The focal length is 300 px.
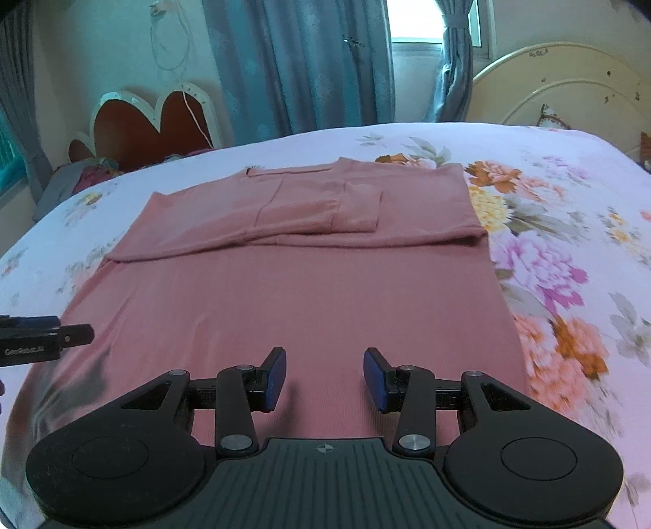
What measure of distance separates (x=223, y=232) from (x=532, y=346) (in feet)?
1.098

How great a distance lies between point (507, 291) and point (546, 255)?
8.3 centimetres

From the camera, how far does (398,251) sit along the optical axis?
0.285 meters

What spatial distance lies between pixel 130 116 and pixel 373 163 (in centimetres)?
175.5

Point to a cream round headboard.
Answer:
(570,85)

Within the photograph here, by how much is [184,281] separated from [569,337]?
14.31 inches

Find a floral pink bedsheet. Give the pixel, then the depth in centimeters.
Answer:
[570,252], 24.8 centimeters

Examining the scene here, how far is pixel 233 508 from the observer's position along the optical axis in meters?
0.039

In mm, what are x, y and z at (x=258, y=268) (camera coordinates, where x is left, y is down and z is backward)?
(67, -12, -294)

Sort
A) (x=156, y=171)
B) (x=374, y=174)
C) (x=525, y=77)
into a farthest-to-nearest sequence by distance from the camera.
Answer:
1. (x=525, y=77)
2. (x=156, y=171)
3. (x=374, y=174)

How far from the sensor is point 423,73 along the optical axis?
1.118 metres

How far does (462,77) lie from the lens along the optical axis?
0.996m

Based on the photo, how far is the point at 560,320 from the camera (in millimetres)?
193

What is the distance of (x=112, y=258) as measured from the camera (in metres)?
0.356

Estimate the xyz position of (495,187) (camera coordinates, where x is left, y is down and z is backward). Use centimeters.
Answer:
(-23.5, -13.0, -36.1)

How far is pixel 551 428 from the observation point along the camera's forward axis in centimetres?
5.1

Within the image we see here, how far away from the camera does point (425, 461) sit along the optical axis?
0.052 m

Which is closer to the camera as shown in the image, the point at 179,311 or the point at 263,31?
the point at 179,311

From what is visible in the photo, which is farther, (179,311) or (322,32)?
(322,32)
